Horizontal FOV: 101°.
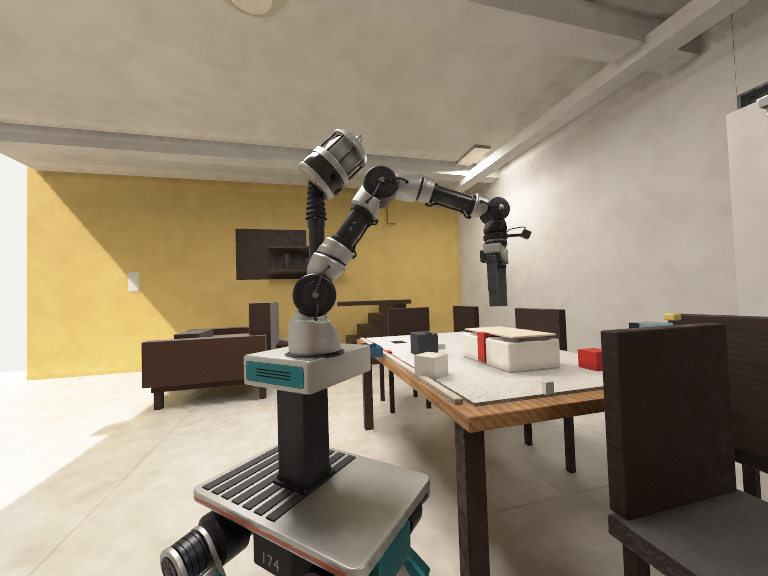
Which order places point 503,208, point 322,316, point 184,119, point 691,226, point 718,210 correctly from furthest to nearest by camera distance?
point 184,119 > point 691,226 > point 718,210 > point 503,208 > point 322,316

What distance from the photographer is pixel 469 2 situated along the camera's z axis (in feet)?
6.75

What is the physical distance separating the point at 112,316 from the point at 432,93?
5677 mm

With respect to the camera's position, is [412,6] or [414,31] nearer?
[412,6]

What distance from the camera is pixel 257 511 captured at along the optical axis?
2.410ft

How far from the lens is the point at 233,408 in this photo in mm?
3169

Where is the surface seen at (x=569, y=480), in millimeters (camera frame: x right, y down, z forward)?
(1047, 1086, 1780)

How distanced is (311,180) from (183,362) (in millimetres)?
3023

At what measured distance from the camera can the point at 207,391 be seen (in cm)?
380.8

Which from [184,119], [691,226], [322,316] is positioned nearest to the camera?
[322,316]

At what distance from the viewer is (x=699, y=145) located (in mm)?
2612

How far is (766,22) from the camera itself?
222.5 centimetres

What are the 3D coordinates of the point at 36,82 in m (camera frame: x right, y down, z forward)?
(-3.251, -1.922, 2.951)

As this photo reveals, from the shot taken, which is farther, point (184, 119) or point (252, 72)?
point (184, 119)

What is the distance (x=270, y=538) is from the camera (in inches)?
26.63

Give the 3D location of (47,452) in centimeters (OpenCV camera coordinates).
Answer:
(-249.1, 121.8, 233.5)

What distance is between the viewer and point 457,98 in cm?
339.7

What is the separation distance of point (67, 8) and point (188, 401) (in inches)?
135.35

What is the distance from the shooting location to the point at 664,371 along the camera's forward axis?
83.1cm

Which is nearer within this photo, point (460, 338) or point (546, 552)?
point (546, 552)

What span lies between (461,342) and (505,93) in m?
2.79

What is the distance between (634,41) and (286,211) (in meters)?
4.99

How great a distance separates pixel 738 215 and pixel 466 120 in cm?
290.4
